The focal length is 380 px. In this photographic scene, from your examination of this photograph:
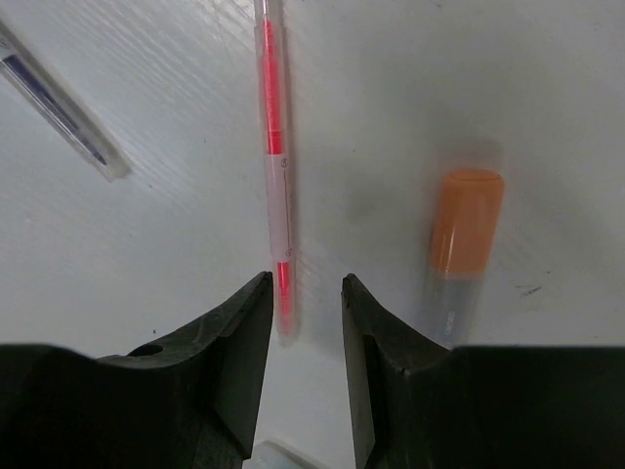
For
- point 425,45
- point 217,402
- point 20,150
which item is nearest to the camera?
point 217,402

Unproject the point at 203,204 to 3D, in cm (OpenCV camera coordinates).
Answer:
(-5.1, -1.2, 16.6)

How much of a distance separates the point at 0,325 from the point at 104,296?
0.065 m

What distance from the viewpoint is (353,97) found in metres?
0.144

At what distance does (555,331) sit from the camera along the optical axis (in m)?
0.194

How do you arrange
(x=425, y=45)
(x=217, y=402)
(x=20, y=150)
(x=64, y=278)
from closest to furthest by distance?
1. (x=217, y=402)
2. (x=425, y=45)
3. (x=20, y=150)
4. (x=64, y=278)

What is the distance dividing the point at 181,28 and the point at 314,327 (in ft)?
0.470

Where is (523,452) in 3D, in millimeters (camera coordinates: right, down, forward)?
(15, 17, 28)

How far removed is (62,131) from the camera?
0.152 meters

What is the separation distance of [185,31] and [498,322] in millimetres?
190

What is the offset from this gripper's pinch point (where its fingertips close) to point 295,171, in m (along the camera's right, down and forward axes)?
(-0.005, -0.044, 0.009)

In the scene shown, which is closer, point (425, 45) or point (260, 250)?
point (425, 45)

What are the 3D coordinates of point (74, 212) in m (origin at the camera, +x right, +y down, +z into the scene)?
(-0.110, -0.009, 0.169)

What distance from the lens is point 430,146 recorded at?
0.500 ft

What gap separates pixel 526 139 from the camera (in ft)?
0.492

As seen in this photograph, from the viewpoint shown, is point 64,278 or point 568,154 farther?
point 64,278

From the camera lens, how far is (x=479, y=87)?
14.2 centimetres

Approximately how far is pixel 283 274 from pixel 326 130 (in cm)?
6.7

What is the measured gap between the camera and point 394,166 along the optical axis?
15.6 cm

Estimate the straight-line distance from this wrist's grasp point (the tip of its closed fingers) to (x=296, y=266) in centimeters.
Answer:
3.1

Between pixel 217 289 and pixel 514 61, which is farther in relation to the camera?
pixel 217 289

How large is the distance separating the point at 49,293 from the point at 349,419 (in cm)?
17.7

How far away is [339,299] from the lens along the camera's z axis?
0.188 meters

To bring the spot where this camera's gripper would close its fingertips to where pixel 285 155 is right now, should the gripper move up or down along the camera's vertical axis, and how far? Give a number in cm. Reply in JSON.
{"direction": "up", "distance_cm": 4.9}

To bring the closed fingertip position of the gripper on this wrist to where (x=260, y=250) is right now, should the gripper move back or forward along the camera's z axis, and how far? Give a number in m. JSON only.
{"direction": "forward", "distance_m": 0.027}

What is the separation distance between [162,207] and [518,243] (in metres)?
0.159

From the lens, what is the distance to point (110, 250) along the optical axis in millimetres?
178
